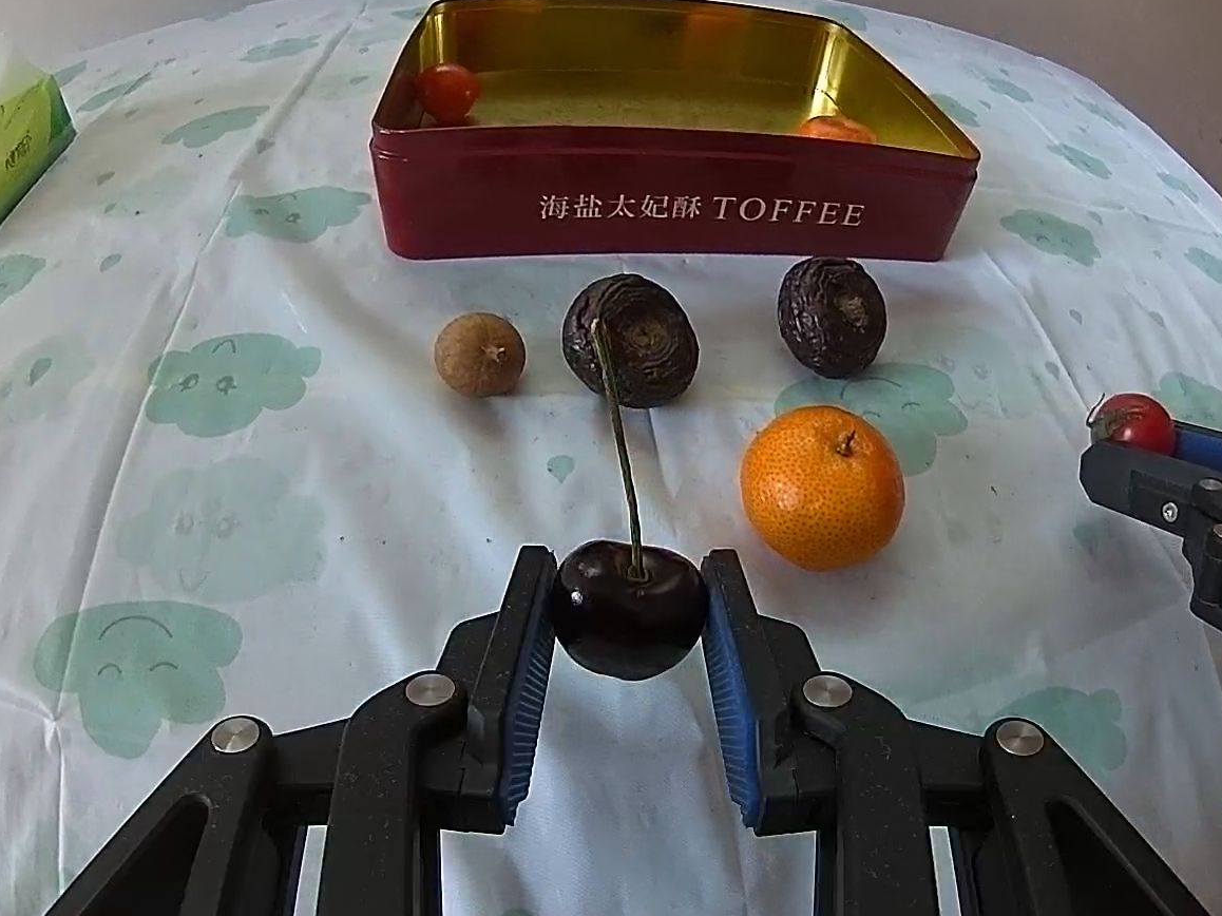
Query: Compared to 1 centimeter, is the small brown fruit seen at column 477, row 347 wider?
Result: Yes.
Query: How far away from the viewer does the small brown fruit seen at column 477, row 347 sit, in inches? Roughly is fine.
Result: It's roughly 7 inches from the lens.
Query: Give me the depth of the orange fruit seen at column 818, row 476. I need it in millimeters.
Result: That's 142 millimeters.
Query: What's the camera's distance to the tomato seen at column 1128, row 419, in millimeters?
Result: Approximately 145 millimeters.
